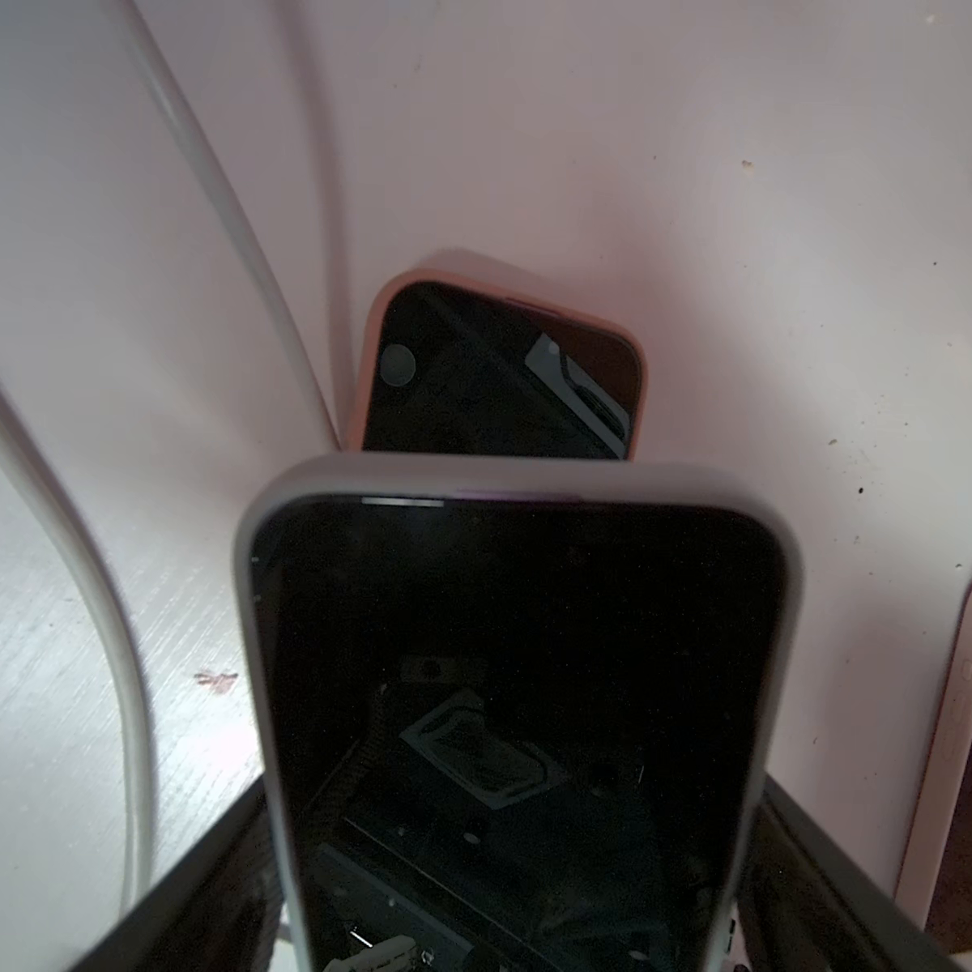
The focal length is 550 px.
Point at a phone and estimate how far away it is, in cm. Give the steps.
Pixel: (490, 373)
Opposite edges: (364, 355), (642, 402)
Size in the image = sqrt((642 - 364)^2 + (402 - 355)^2) = 282 px
Physical size ≈ 7.3 cm
Depth = focal length * physical size / size in the image = 550 * 7.3 / 282 = 14.2 cm
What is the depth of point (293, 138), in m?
0.126
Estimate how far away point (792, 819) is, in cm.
7.8
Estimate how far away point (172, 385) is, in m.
0.126
